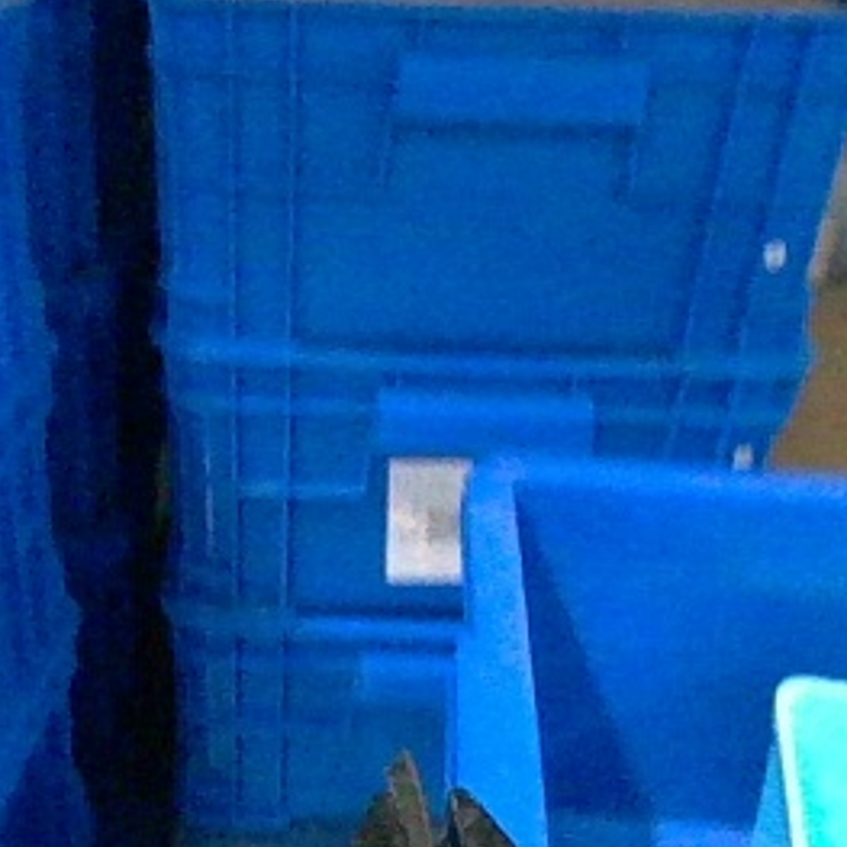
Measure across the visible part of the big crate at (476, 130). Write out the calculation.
True size ≈ 29.1 cm
Opposite edges: (158, 123), (844, 140)
Size in pixels = √((844 - 158)² + (140 - 123)²) = 686 px
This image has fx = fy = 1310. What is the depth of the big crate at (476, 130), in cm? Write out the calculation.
Distance from the camera = focal length × true size / size in pixels = 1310 × 29.1 / 686 = 55.6 cm
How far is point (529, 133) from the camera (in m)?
0.55
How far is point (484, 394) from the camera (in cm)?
60.4
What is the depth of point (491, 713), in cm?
36.0
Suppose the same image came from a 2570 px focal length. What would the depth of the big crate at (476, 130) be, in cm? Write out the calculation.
Distance from the camera = focal length × true size / size in pixels = 2570 × 29.1 / 686 = 109.0 cm
